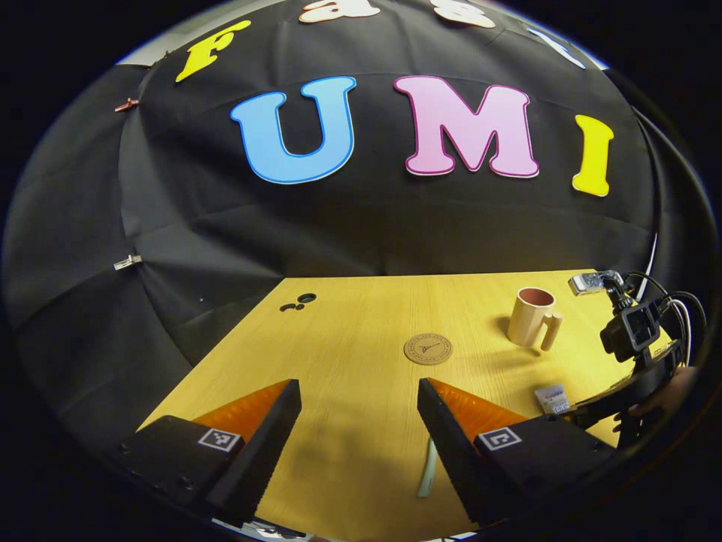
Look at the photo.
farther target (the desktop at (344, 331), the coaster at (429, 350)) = desktop
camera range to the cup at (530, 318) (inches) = 13.0
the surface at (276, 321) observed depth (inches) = 21.8
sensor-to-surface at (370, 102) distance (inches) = 17.1
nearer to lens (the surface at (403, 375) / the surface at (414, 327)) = surface at (403, 375)
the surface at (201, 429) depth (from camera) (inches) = 2.4
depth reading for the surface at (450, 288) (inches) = 24.2
